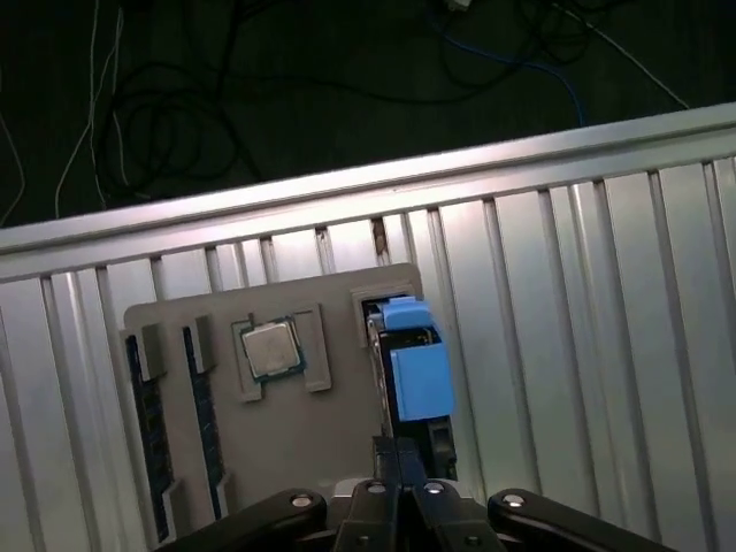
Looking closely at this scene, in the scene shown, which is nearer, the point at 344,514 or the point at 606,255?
the point at 344,514

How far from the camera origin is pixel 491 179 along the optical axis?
12.57 inches

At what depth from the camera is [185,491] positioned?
311 mm

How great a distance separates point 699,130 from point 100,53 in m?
1.32

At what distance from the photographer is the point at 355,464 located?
1.034 feet

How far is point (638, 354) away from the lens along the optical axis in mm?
322

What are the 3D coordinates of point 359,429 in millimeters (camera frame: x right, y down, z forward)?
(-6, 102, 315)

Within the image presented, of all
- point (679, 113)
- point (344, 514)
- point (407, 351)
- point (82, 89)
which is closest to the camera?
point (344, 514)

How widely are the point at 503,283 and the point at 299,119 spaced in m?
0.95

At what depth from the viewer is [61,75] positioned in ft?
3.77

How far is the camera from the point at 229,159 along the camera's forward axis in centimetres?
113.9

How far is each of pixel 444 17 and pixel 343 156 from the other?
435 mm

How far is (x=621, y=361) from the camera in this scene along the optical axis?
1.059ft

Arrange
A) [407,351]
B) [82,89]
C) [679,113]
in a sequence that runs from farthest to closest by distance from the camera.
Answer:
[82,89] > [679,113] > [407,351]

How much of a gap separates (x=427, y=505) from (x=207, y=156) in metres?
1.18

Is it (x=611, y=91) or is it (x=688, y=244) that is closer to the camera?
(x=688, y=244)

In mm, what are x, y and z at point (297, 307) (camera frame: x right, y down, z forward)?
(-48, 17, 308)

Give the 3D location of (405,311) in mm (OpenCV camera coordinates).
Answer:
(13, 10, 158)

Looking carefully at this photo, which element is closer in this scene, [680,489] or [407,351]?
[407,351]

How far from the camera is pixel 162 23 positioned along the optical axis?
1.13 m

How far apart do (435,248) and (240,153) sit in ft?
3.10

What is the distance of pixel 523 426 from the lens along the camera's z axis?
1.065 feet

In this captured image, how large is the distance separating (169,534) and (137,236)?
0.20 metres
